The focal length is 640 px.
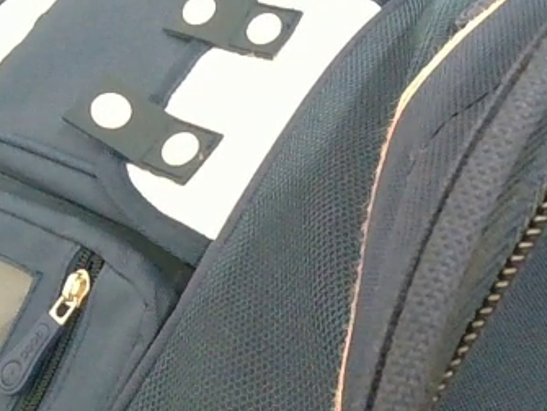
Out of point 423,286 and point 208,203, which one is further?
point 208,203

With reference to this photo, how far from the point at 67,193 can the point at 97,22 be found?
0.264 feet

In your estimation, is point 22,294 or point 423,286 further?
point 22,294

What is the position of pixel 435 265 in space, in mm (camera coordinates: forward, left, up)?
(62, -16, -6)

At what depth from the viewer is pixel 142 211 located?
240mm

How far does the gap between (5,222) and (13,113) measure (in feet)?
0.154

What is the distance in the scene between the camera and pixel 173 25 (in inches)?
10.92

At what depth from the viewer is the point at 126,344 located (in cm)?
22.7

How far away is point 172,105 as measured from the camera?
0.260 metres

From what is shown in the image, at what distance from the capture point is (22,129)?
0.272 metres

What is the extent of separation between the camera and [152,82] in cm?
26.8

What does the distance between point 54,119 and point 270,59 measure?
0.090 metres

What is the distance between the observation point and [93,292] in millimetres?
241

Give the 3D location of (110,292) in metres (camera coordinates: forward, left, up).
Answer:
(0.238, 0.058, -0.032)

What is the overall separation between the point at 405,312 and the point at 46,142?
0.231m

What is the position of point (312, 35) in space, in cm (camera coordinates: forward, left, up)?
(25.4, -1.6, 6.6)

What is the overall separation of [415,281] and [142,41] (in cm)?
23.9

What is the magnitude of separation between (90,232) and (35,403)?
6.4cm

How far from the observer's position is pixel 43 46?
0.291m

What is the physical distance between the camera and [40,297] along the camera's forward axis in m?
0.246
